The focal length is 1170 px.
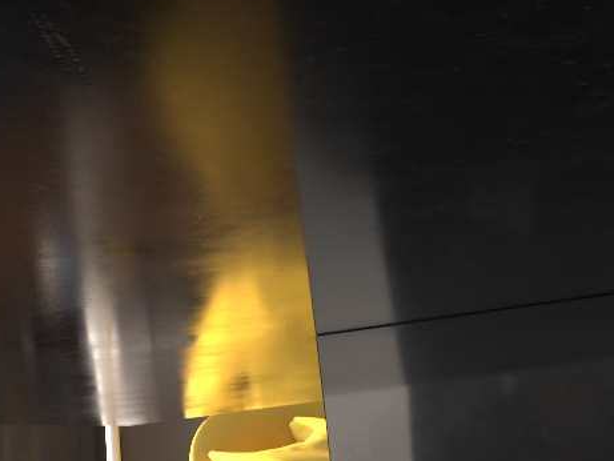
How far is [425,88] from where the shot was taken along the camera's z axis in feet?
0.72

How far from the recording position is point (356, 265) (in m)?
0.40

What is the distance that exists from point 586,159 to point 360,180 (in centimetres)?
6

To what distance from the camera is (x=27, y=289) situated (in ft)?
1.24

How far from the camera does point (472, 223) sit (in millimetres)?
349

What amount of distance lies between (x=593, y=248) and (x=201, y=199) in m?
0.19

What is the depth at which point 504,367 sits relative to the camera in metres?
0.57

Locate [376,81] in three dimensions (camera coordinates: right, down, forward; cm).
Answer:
(1, -3, 21)

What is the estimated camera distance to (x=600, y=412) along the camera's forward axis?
55 cm

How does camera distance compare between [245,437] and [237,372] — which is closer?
[237,372]

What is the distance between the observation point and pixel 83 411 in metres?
0.94

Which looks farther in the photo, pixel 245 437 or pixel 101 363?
pixel 245 437

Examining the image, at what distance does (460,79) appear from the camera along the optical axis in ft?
0.70

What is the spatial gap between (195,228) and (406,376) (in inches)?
11.2

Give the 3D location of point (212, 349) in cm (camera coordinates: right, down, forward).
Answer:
(-5, 6, 61)

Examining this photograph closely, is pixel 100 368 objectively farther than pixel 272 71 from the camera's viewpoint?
Yes

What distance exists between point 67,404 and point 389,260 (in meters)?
0.51

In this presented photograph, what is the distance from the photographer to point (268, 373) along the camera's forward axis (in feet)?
2.59

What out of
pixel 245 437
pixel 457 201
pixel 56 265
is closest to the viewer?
pixel 457 201

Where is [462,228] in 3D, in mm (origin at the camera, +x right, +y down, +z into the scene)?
(48, -1, 356)

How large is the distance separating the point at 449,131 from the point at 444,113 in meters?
0.01

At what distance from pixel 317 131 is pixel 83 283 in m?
0.16

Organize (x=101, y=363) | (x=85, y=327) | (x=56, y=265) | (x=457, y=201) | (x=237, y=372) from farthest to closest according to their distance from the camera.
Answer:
1. (x=237, y=372)
2. (x=101, y=363)
3. (x=85, y=327)
4. (x=56, y=265)
5. (x=457, y=201)
